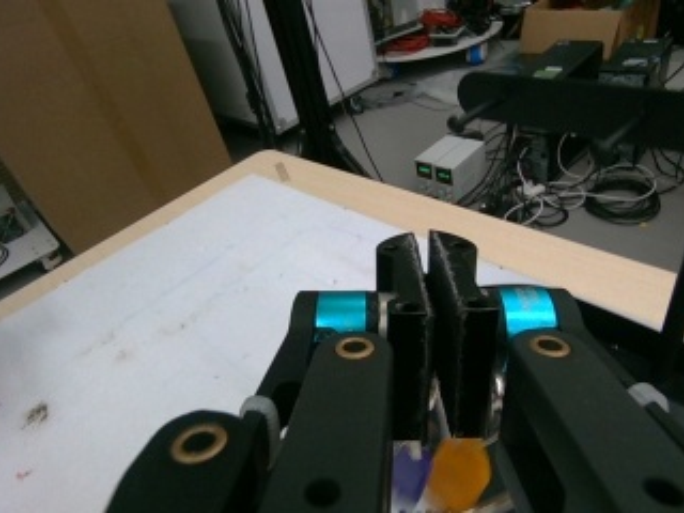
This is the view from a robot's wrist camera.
What's the as-the-crow-flies distance from pixel [640, 195] to pixel [285, 193] (meters)?
Answer:
1.320 m.
Estimate the distance between the camera and pixel [285, 193]. [meters]
Answer:
0.585 m.
I want to know how far pixel [360, 304] is from the camera. [meters]
Answer:
0.088 m.
What's the camera's distance to pixel [663, 120] (meters)?
Answer:
0.174 m.
How far off is pixel [184, 140] from whoever took this picture (meters)?
Answer:
1.925 m.
Camera-to-pixel [640, 195] range (meters)?
Answer:
1.413 m.
Which object lies further away from the lens, pixel [638, 118] or pixel [608, 48]?
Answer:
Pixel [608, 48].
